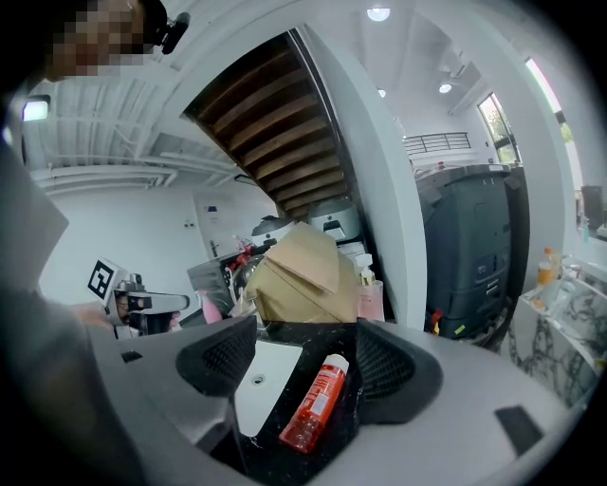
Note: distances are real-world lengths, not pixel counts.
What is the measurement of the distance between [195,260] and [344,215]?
2.39 metres

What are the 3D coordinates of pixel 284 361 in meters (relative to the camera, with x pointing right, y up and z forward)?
(-0.065, -0.356, 0.360)

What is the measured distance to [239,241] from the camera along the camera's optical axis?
111.2 cm

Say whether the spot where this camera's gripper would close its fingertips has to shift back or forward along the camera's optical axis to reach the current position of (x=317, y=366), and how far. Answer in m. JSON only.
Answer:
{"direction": "forward", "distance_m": 0.208}

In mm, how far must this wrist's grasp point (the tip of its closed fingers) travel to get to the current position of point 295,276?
370

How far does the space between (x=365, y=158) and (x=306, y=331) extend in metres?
1.12

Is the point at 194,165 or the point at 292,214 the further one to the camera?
the point at 292,214

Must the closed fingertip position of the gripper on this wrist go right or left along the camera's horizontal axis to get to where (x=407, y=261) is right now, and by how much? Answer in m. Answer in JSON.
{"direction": "right", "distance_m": 0.450}

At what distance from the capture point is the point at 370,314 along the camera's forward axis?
1.083ft

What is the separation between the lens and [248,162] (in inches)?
65.67

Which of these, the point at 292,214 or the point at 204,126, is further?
the point at 292,214

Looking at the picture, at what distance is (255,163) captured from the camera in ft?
5.70

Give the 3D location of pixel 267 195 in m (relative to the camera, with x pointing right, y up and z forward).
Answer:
(-0.598, 0.788, 2.174)

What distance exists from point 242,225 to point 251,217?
41.1 cm

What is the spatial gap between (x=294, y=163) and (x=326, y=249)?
159.3 cm

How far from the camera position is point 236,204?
309.8 cm

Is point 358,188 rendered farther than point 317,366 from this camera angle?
Yes

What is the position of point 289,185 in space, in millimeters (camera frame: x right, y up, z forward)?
(-254, 962, 2227)

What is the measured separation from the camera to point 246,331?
76 millimetres

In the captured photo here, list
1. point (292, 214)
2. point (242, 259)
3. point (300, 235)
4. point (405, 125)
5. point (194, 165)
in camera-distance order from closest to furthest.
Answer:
1. point (300, 235)
2. point (242, 259)
3. point (194, 165)
4. point (292, 214)
5. point (405, 125)

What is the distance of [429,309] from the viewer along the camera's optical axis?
0.64 meters

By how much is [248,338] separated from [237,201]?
3614 mm

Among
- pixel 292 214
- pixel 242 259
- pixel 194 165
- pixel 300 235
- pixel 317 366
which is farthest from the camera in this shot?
pixel 292 214

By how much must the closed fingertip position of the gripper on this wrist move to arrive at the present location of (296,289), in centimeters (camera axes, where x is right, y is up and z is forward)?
(-2.3, -10.3, 36.6)

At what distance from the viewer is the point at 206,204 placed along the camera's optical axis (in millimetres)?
2387

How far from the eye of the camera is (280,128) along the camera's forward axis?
4.473 feet

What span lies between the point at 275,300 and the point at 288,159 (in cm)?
180.6
